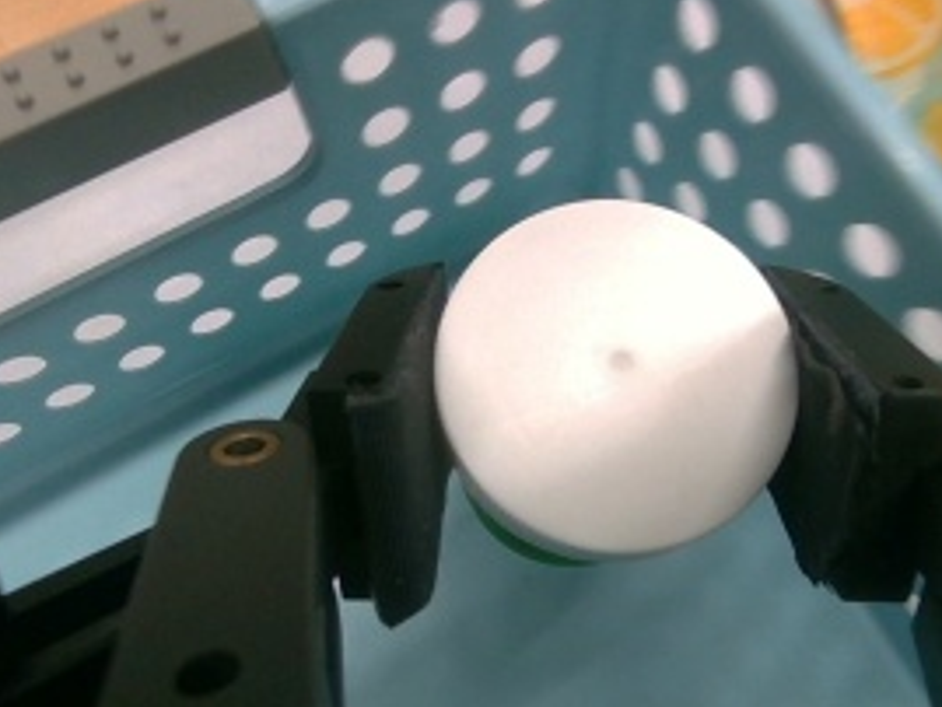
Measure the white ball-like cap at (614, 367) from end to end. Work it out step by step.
True size ≈ 3.8 cm
Edge pixels: (589, 200), (642, 550)
Size in the image = √((642 − 589)² + (550 − 200)²) = 354 px
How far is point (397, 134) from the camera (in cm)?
13.2
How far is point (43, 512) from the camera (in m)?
0.16
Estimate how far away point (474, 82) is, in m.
0.13
